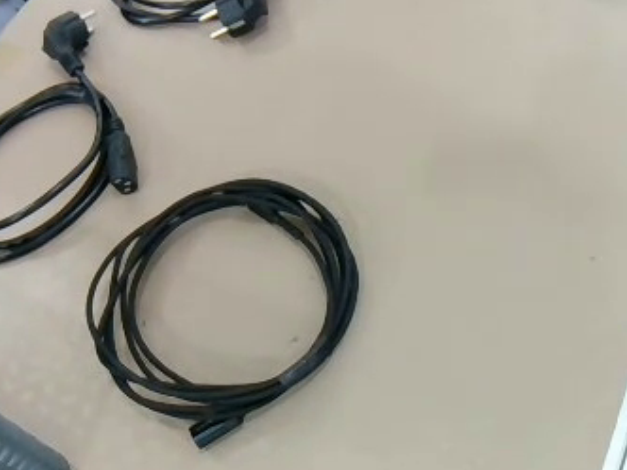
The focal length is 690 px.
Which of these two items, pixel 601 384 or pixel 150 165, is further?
pixel 150 165

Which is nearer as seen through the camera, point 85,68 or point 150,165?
point 150,165

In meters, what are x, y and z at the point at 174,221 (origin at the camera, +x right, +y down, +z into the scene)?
(-0.094, -0.010, 0.456)

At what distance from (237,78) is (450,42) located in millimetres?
171

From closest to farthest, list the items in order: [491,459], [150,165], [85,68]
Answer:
[491,459], [150,165], [85,68]

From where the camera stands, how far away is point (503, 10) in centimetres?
54.3

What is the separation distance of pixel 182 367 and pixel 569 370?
9.66 inches

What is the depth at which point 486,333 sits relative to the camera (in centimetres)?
41.7

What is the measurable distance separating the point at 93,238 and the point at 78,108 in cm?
12.6

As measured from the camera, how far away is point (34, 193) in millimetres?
498

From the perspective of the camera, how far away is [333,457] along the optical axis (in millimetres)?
389

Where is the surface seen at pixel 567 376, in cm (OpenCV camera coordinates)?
(15.9, 8.6, 39.9)

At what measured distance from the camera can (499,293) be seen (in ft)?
1.408

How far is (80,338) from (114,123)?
0.540ft

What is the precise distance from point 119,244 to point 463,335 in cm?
23.3

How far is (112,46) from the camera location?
0.561 m

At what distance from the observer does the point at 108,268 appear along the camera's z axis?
0.461 metres

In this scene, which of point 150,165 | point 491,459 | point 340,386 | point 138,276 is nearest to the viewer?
point 491,459

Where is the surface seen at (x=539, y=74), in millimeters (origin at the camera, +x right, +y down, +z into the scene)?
(175, -130, 509)

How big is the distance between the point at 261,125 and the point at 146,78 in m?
0.113

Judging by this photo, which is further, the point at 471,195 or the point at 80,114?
the point at 80,114

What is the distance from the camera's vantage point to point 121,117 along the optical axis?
0.523 metres

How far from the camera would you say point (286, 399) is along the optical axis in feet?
1.340
